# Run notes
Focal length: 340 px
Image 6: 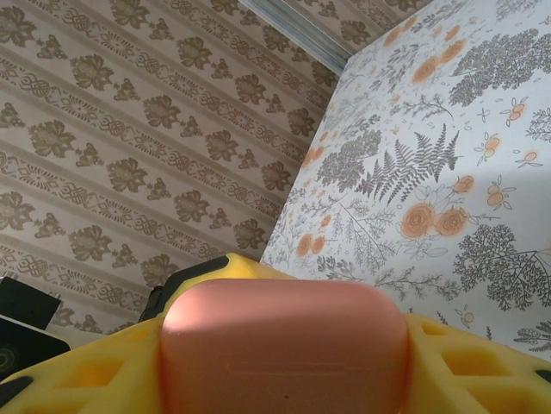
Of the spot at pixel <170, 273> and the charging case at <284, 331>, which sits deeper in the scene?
the spot at pixel <170, 273>
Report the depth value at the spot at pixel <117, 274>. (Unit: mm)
630mm
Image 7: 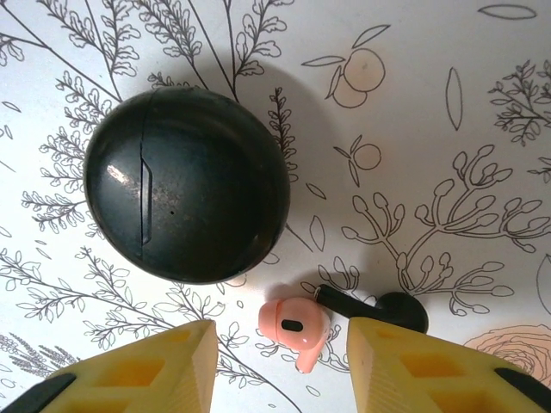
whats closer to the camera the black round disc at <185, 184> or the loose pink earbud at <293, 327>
the black round disc
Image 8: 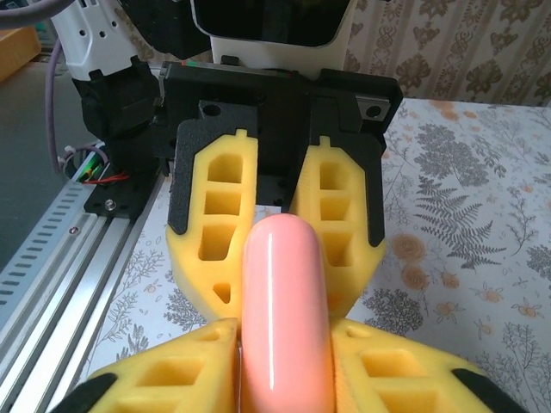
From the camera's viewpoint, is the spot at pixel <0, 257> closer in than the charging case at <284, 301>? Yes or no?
no
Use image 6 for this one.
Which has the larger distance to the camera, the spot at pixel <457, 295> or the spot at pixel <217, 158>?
the spot at pixel <217, 158>
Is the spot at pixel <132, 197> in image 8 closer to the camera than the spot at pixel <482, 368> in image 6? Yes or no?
no
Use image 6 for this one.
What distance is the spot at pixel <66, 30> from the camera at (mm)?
598mm
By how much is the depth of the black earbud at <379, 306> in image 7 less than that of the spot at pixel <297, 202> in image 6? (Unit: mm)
531mm
